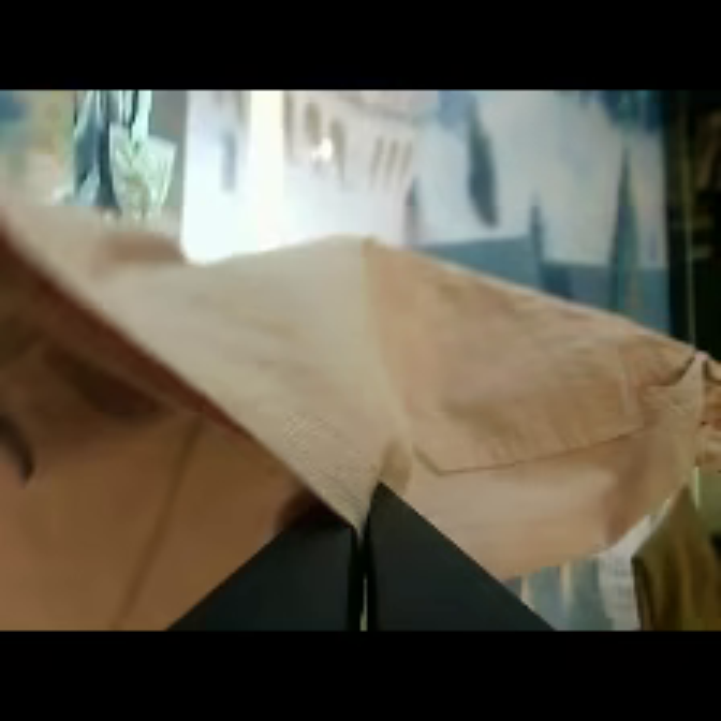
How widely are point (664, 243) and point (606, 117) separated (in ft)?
0.633

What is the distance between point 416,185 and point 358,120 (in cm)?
6.4

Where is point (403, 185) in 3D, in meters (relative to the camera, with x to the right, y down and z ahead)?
(0.043, -0.120, 0.494)

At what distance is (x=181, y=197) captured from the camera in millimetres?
352

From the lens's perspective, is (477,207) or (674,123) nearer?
(477,207)

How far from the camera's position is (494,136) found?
1.954 feet

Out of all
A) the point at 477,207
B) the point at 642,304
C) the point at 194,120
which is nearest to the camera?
the point at 194,120

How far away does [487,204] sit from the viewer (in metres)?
0.578

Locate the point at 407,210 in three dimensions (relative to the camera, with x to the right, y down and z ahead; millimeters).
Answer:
(45, -104, 494)

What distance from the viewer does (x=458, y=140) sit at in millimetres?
553

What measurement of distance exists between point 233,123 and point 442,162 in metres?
0.197

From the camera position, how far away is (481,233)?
1.859 feet

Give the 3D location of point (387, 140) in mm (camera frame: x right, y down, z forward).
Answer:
(32, -146, 484)

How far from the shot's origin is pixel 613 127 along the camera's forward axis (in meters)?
0.801

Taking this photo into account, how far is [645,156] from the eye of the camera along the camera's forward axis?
872mm

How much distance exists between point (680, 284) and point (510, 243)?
1.438ft

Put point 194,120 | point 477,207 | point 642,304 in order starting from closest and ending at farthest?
point 194,120 < point 477,207 < point 642,304

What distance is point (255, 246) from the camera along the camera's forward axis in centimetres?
38.8

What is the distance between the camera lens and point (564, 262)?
679 mm

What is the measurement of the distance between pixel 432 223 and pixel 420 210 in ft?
0.051

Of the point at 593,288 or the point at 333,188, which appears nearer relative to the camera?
the point at 333,188

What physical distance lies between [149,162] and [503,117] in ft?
1.189

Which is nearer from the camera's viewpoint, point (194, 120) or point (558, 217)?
point (194, 120)
